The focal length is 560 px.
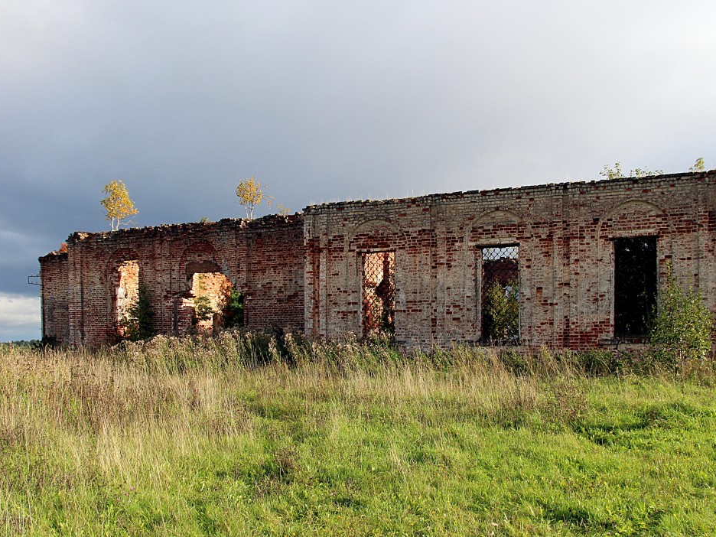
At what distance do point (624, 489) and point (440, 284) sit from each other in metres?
8.26

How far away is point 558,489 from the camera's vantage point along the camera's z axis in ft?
17.7

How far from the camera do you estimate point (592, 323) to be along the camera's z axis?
12.1 metres

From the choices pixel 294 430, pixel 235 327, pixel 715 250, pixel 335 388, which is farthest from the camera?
pixel 235 327

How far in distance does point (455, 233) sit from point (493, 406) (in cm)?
630

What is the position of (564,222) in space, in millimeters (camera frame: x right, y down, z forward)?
(4645, -1038, 12474)

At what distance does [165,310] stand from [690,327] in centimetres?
1466

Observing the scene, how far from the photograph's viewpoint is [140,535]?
476 cm

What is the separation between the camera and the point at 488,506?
16.8 ft

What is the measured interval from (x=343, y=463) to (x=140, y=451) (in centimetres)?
220

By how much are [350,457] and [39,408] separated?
14.3 feet

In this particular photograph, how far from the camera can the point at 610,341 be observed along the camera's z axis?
469 inches

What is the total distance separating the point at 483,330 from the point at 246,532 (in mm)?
10679

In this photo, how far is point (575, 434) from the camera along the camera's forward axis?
6.83m

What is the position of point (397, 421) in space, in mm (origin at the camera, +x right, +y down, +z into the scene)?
(528, 2048, 7495)

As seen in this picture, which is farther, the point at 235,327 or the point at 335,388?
the point at 235,327

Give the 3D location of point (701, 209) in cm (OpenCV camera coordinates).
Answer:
(716, -124, 1151)

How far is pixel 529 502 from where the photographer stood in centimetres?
521

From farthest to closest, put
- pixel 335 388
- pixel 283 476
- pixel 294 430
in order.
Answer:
1. pixel 335 388
2. pixel 294 430
3. pixel 283 476

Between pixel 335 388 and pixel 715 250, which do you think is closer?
pixel 335 388

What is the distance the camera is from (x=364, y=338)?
46.5ft

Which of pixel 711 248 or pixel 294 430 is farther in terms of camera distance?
pixel 711 248

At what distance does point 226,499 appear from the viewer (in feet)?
17.5
